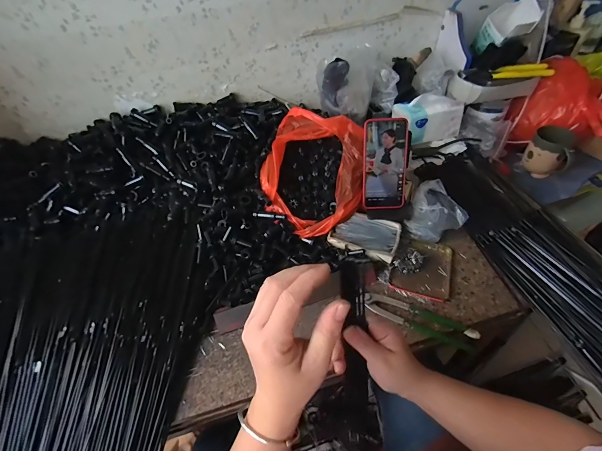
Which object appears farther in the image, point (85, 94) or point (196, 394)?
point (85, 94)

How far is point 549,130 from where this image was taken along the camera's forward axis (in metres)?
0.77

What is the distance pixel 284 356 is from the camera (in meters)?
0.22

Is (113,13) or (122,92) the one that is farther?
(122,92)

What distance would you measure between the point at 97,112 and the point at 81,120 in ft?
0.14

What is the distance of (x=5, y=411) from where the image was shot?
402 mm

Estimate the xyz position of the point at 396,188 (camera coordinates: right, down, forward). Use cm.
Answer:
(18.1, -7.0, 57.4)

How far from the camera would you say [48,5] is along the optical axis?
1.864 feet

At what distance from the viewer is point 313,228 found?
0.57 m

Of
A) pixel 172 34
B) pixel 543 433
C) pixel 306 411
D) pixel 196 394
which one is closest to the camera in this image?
pixel 543 433

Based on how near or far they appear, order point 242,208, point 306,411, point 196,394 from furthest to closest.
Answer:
point 306,411, point 242,208, point 196,394

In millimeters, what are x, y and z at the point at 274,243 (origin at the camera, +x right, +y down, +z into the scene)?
(-50, 34, 574)

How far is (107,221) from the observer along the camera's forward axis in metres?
0.61

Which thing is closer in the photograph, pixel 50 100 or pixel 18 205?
pixel 18 205

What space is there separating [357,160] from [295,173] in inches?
5.21

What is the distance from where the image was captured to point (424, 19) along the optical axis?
2.538 ft

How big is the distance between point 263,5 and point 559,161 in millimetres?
772

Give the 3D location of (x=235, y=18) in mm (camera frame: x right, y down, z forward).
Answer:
(-143, -452, 661)

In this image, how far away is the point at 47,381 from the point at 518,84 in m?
1.09

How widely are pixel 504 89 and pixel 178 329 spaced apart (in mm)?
899

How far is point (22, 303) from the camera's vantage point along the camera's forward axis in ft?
1.58

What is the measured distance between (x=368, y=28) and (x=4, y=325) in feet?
3.06

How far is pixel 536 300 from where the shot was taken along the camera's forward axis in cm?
48.9
